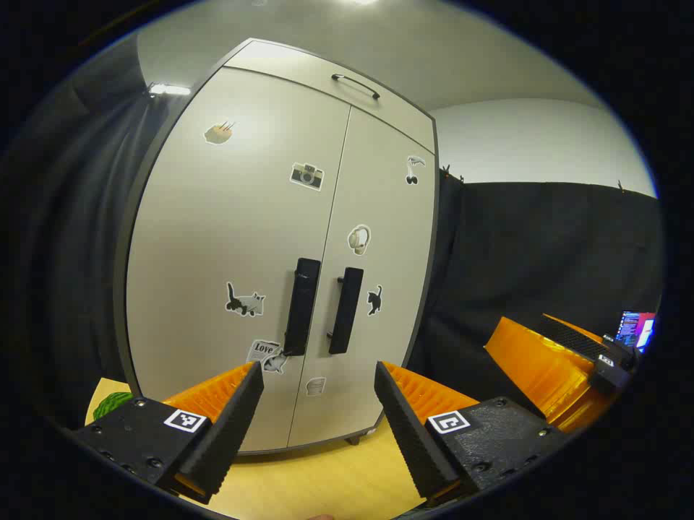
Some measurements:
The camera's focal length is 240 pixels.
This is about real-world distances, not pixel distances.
how far between the spot at (317, 373) and the spot at (246, 229)
A rough figure will do. 27 centimeters
Checking: how far is the pale grey double-door shoe cabinet seen at (263, 238) from my camera right now? A rough figure will do. 27 centimeters
How far off is the spot at (317, 373) from whoever took this picture? A rough figure will do. 33 centimeters
Which sits closer to the camera, the spot at (413, 396) or the spot at (349, 134), in this frame? the spot at (413, 396)
Which is nearest the camera out of the spot at (513, 196) and the spot at (183, 255)? the spot at (183, 255)
Next, the distance between the spot at (413, 396) and the pale grey double-door shoe cabinet seen at (263, 238). A rough figure will do. 25 centimeters
How far from the camera would you say the spot at (139, 306) is? A rough figure will do. 18 centimeters
